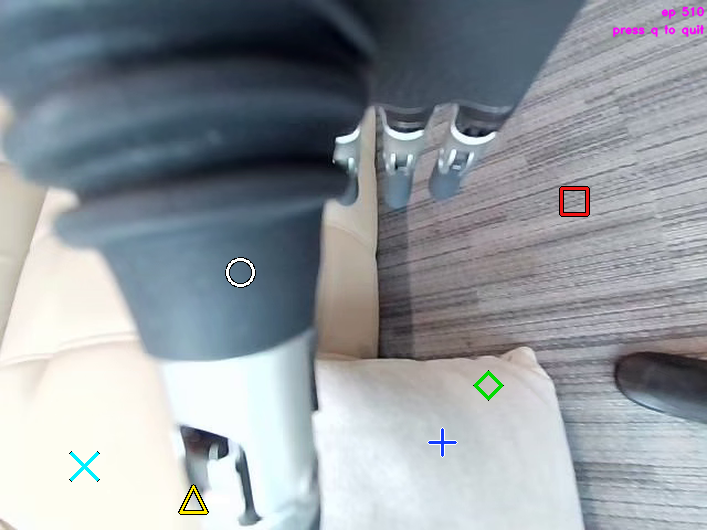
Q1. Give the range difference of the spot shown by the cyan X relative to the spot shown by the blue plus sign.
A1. Roughly 4.6 centimetres.

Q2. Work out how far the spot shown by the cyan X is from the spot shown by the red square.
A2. Roughly 66.3 centimetres.

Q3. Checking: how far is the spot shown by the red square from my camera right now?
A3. Roughly 48.4 centimetres.

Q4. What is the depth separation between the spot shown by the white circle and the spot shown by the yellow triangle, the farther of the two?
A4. Roughly 5.1 centimetres.

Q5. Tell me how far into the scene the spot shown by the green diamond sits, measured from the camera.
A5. Roughly 32.5 centimetres.

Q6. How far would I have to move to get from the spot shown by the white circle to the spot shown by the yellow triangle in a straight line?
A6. Roughly 9.3 centimetres.

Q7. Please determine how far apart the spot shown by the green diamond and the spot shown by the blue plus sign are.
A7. Roughly 10.1 centimetres.

